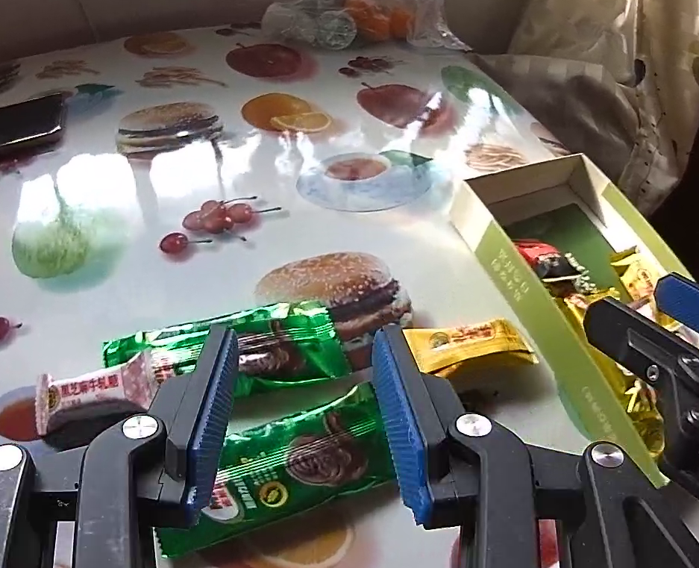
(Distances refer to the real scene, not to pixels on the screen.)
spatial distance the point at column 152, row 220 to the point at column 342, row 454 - 7.8 inches
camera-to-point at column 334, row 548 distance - 7.6 inches
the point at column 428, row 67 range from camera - 19.0 inches
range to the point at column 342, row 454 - 8.3 inches
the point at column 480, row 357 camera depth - 9.7 inches
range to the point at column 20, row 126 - 12.3 inches
